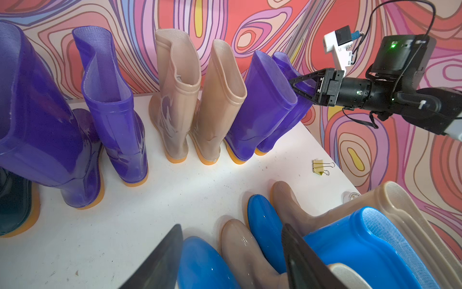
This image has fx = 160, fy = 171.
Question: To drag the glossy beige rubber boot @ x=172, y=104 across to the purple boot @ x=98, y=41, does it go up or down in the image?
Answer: up

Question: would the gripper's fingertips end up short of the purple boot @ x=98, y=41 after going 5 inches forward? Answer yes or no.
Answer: yes

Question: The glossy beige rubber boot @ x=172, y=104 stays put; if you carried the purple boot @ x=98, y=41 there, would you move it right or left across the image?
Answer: right

